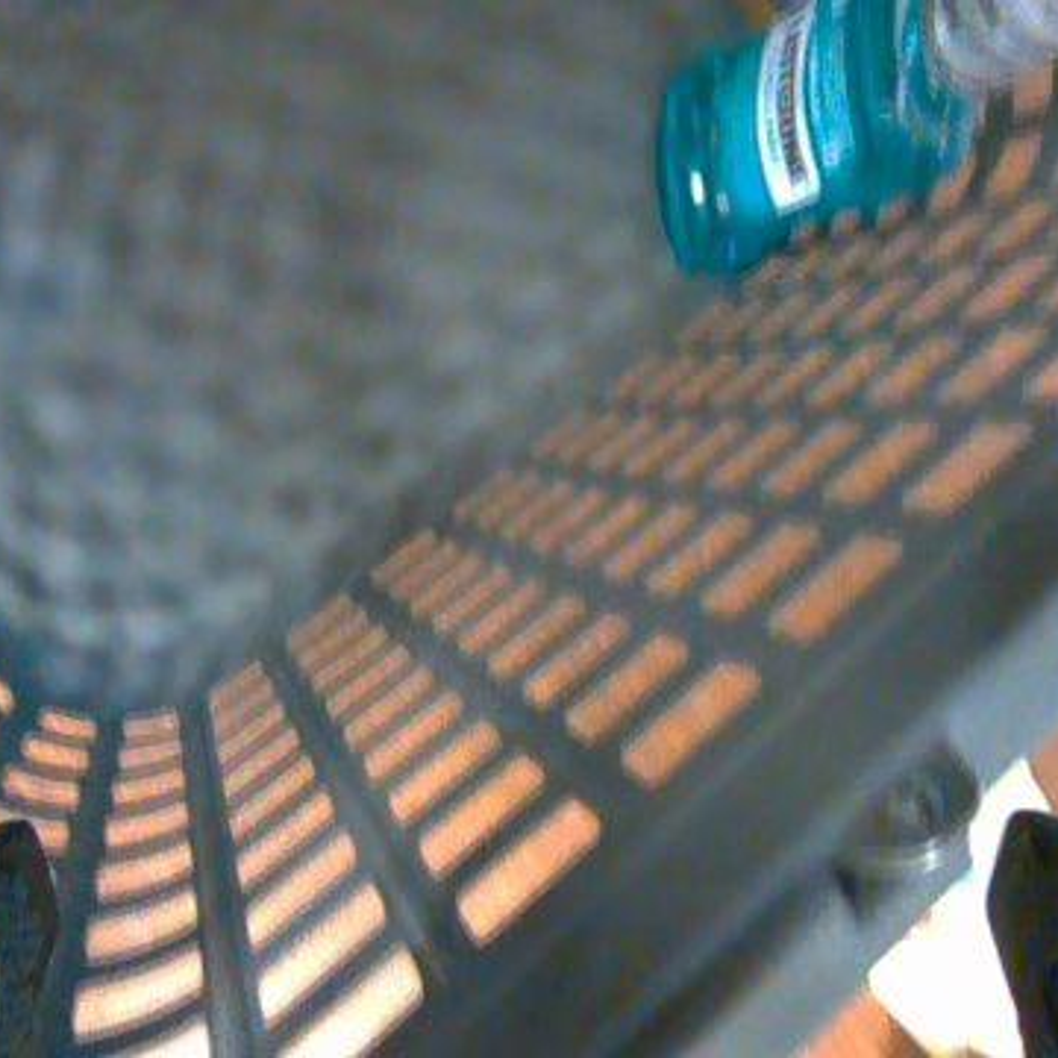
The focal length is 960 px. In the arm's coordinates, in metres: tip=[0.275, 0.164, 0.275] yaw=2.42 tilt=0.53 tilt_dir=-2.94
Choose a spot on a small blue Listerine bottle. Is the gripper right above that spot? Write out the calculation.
Small blue Listerine bottle: pixel (815, 127)
Where the gripper would land: (278, 594)
Gap right in the picture ≈ 0.145 m
Gap up in the picture ≈ 0.147 m
Picture right, in the arm's axes = (cos(yaw), sin(yaw)) = (cos(2.42), sin(2.42)) = (-0.751, 0.661)
Picture up, in the arm's axes = (-sin(yaw), cos(yaw)) = (-0.661, -0.751)
Move = gap right × picture right + gap up × picture up = 0.145 × (-0.751, 0.661) + 0.147 × (-0.661, -0.751) = (-0.206, -0.015) m
Goal = tip + move = (0.275, 0.164) + (-0.206, -0.015) = (0.069, 0.149) m
Distance to move = √((-0.206)² + (-0.015)²) = 0.207 m
Lined up (within 0.02 m)? 0.207 ≥ 0.02, so no
